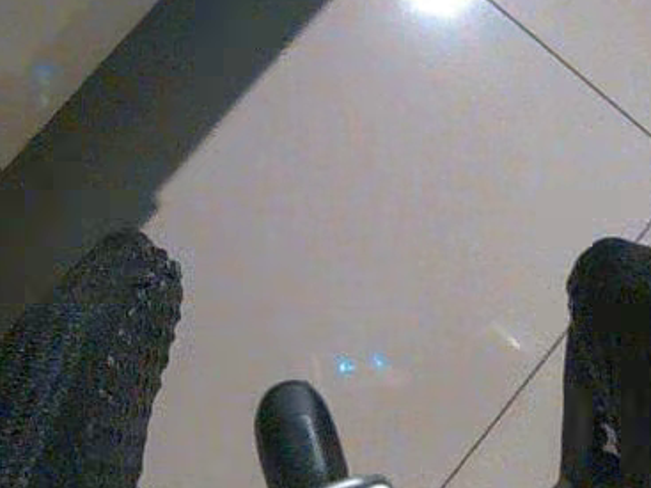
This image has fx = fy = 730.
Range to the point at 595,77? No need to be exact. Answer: The point at 595,77 sits about 70 cm away.
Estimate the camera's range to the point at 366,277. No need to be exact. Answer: About 67 cm from the camera.
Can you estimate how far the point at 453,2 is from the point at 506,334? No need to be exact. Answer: Close to 32 cm.
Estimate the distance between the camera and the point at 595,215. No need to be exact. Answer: It's 69 cm away.
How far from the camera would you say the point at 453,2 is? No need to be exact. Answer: 69 cm or so.
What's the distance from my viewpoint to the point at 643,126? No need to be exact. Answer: I'd say 70 cm.
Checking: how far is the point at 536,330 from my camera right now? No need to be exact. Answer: Approximately 68 cm.
